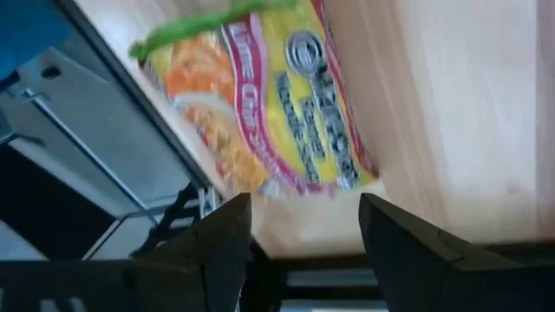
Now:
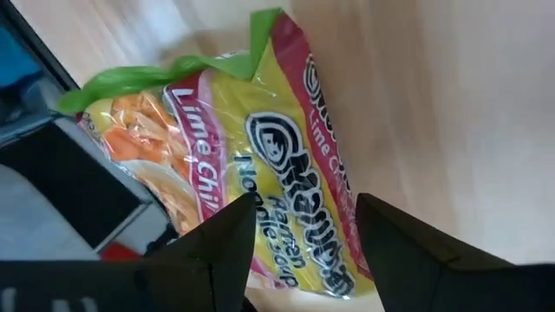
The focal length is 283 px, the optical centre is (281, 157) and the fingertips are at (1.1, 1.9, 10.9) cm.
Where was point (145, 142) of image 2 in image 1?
[198, 76]
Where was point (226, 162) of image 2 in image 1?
[266, 81]
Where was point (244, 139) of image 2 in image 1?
[283, 58]
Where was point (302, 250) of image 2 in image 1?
[322, 143]
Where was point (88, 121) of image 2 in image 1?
[151, 66]
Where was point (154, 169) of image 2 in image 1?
[204, 100]
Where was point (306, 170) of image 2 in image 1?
[326, 72]
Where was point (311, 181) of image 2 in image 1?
[330, 79]
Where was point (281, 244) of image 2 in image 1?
[307, 142]
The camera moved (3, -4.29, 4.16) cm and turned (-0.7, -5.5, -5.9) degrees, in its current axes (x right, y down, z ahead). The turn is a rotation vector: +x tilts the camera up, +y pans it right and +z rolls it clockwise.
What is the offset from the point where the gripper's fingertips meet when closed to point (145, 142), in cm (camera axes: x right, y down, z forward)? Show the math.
In image 1: (198, 76)
Lens distortion: small
Corrected for the turn = (198, 76) rotated by (0.7, 5.5, 5.9) degrees = (235, 67)
Shift in x = 235 - 145 = 90 px
Pixels from centre = 235 - 281 = -46 px
Depth = (focal length × move right - pixels from centre × move ahead) / shift = (283 × 3 - (-46) × 4.16) / 90 = (849 - (-191.36)) / 90 = 1040.36 / 90 = 11.6 cm
Right of the camera = (x - centre x) × depth / focal length = (145 - 281) × 11.6 / 283 = -5.6 cm
Down from the camera = (y - centre y) × depth / focal length = (142 - 157) × 11.6 / 283 = -0.6 cm
Offset = (right, down, depth) - fingertips = (-5.6, -0.6, 11.6) - (1.1, 1.9, 10.9) = (-6.7, -2.5, 0.7) cm
Between the fingers? no
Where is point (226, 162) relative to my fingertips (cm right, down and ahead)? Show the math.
In image 1: (266, 81)
Lens distortion: small
Corrected for the turn = (266, 81) rotated by (0.7, 5.5, 5.9) degrees = (301, 77)
Shift in y = 77 - 162 = -85 px
Pixels from centre = 77 - 157 = -80 px
Depth = (focal length × move down - pixels from centre × move ahead) / shift = (283 × (-4.29) - (-80) × 4.16) / (-85) = (-1214.07 - (-332.8)) / (-85) = -881.27 / (-85) = 10.4 cm
Right of the camera = (x - centre x) × depth / focal length = (226 - 281) × 10.4 / 283 = -2.0 cm
Down from the camera = (y - centre y) × depth / focal length = (162 - 157) × 10.4 / 283 = 0.2 cm
Offset = (right, down, depth) - fingertips = (-2.0, 0.2, 10.4) - (1.1, 1.9, 10.9) = (-3.1, -1.7, -0.5) cm
Between the fingers? maybe
